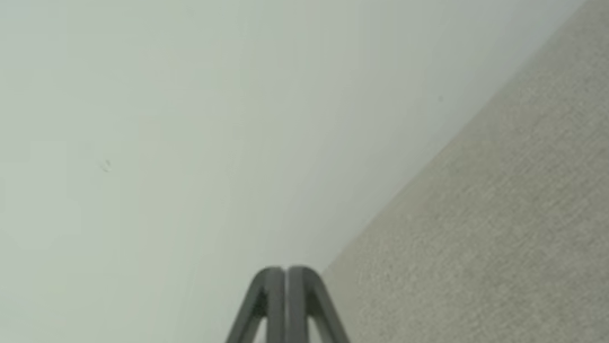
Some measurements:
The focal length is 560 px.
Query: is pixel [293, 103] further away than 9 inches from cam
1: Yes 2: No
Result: 1
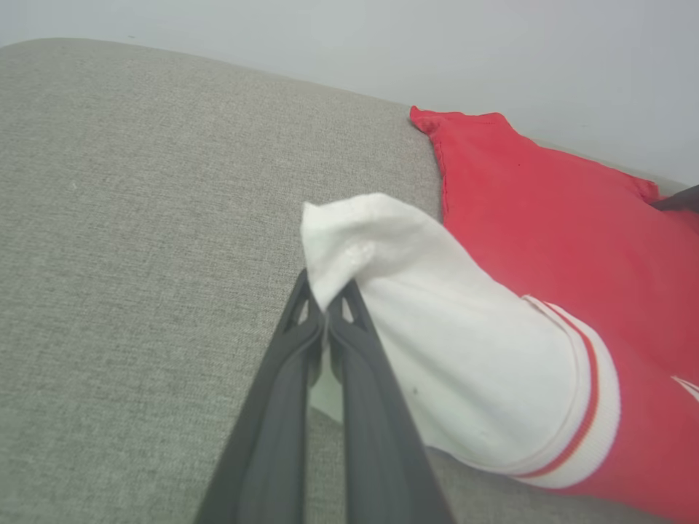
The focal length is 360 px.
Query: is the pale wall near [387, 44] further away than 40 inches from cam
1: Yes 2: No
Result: 2
